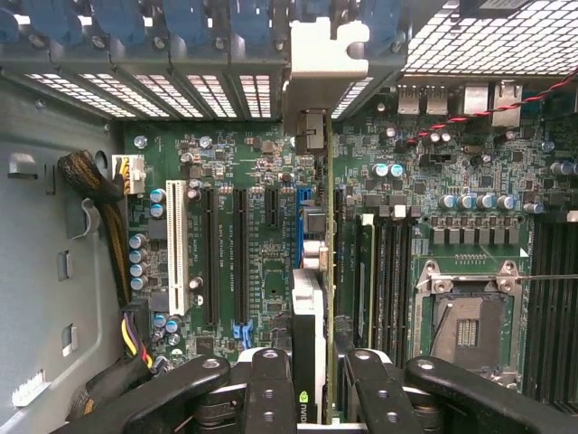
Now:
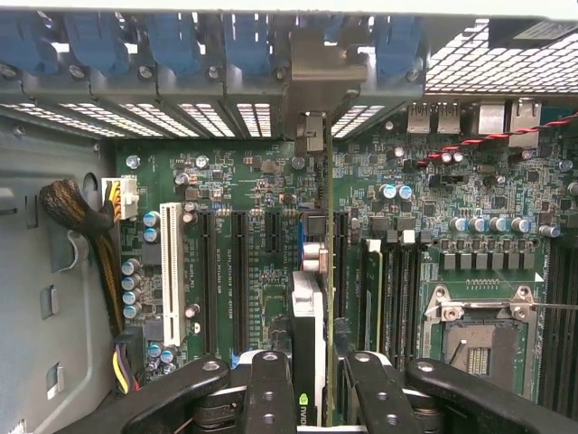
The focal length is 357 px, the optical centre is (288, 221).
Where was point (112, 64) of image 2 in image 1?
[130, 33]
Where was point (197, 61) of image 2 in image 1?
[205, 31]
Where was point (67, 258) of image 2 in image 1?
[80, 227]
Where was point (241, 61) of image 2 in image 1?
[244, 32]
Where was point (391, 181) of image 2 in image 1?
[383, 160]
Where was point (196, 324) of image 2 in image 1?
[199, 296]
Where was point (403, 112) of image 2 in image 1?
[394, 94]
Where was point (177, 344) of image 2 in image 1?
[181, 313]
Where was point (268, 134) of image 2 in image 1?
[268, 114]
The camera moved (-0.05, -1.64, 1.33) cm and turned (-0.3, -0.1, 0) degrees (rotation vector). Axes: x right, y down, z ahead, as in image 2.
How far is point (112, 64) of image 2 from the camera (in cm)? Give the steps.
In image 1: (130, 33)
Lens distortion: small
Without the rotation = (130, 33) rotated by (0.3, 0.1, 0) degrees = (130, 31)
Disparity in y = 31 - 64 = -33 px
Pixels from centre = 31 - 221 = -190 px
Depth = (focal length * move down - pixels from centre * move ahead) / disparity = (357 * (-1.64) - (-190) * 1.33) / (-33) = (-585.48 - (-252.7)) / (-33) = -332.78 / (-33) = 10.1 cm
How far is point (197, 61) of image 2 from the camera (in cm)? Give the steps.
In image 1: (205, 31)
Lens distortion: small
Without the rotation = (205, 31) rotated by (0.3, 0.1, 0) degrees = (205, 29)
Disparity in y = 29 - 61 = -32 px
Pixels from centre = 29 - 221 = -192 px
Depth = (focal length * move down - pixels from centre * move ahead) / disparity = (357 * (-1.64) - (-192) * 1.33) / (-32) = (-585.48 - (-255.36)) / (-32) = -330.12 / (-32) = 10.3 cm
